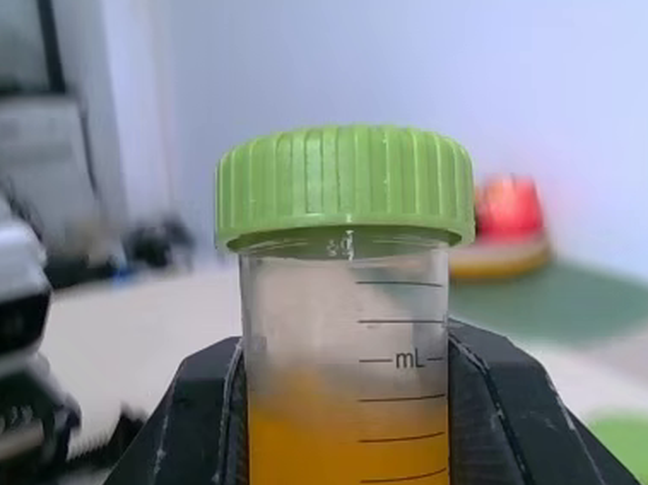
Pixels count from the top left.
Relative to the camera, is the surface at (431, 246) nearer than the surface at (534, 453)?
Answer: no
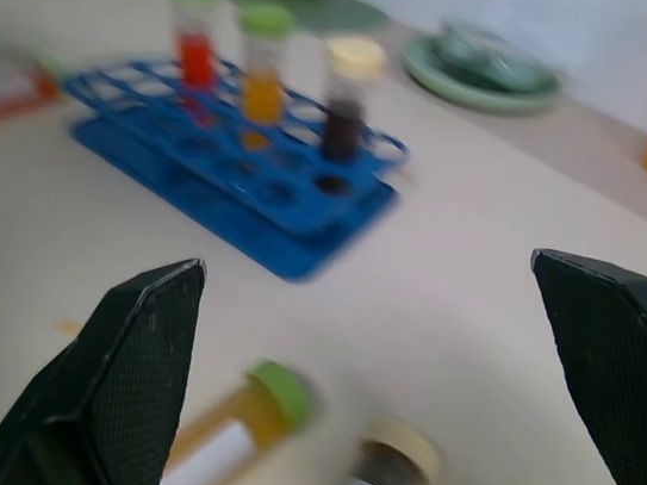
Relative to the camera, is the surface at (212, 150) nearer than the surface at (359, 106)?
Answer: no
